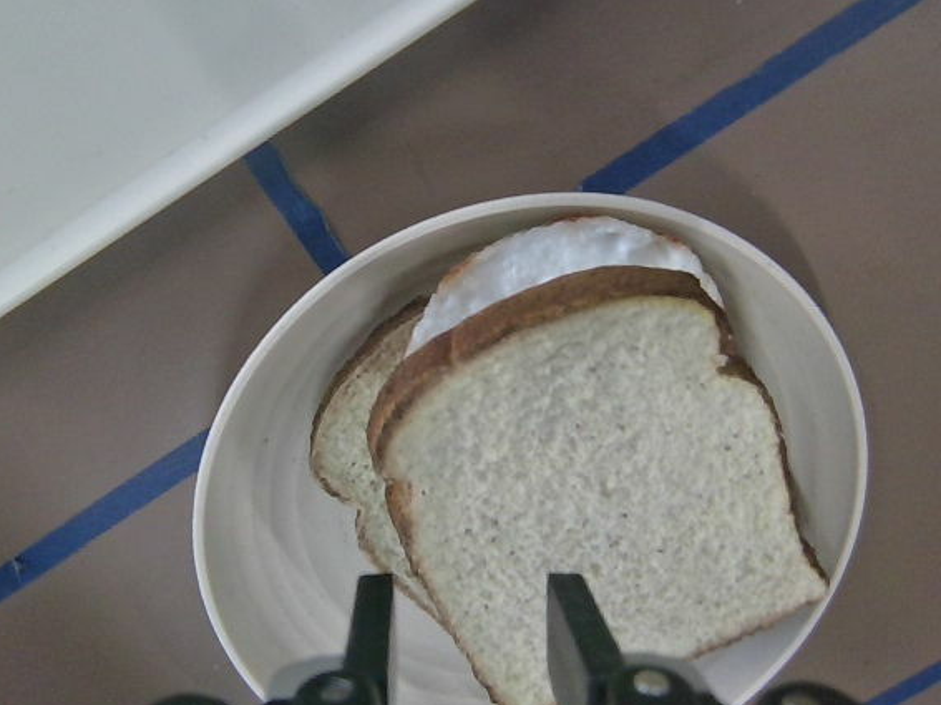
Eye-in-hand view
On which side, left or right, of the fingers is the bread at (585, 430)?
Right.

6 cm forward along the gripper axis — would that still leave it short of the plate at (279, 558)?
Yes.

How far should I advance the hand so its fingertips are level with the bread at (585, 430) (cm)?
3.4 cm.

Identify whether the end effector should move up or down in the wrist image to point at the bread at (585, 430).
Up.

Is the plate at (279, 558) positioned to the left or right of the gripper in this frame?
Left.

